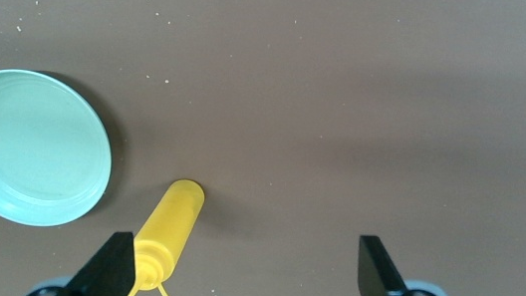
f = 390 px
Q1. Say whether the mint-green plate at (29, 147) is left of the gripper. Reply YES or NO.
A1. YES

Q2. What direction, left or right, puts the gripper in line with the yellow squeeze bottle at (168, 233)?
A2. left

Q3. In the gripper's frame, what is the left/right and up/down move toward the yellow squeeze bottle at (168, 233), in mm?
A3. left by 92 mm, down by 93 mm

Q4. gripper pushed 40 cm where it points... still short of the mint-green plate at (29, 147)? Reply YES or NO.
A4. NO

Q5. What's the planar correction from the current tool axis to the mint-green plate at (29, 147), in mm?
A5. left by 291 mm, down by 30 mm

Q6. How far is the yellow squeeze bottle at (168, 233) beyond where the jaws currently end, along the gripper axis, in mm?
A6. 206 mm

